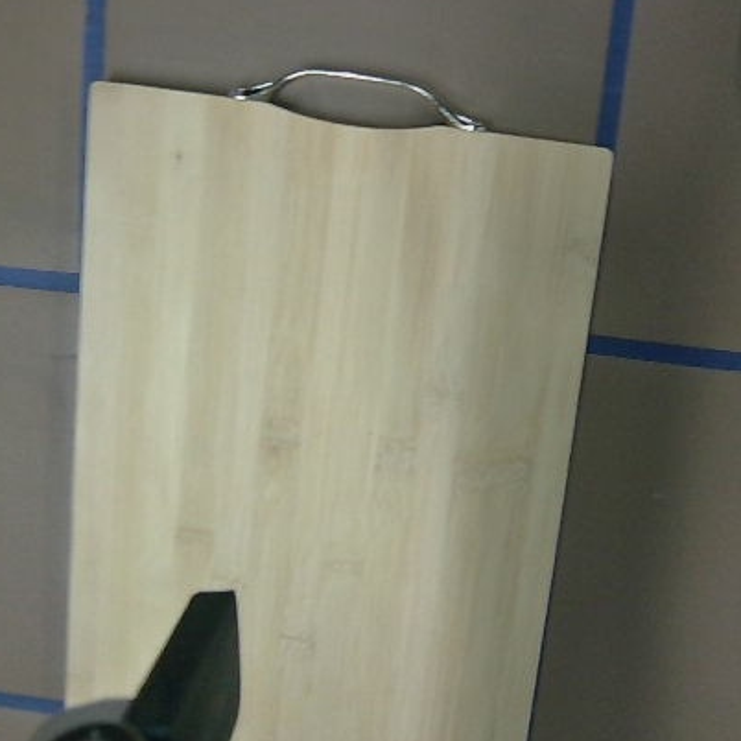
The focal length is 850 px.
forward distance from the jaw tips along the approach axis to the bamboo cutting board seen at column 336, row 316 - 25.7 centimetres
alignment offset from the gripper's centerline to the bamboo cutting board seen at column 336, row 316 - 5.7 centimetres left, 2.4 centimetres up
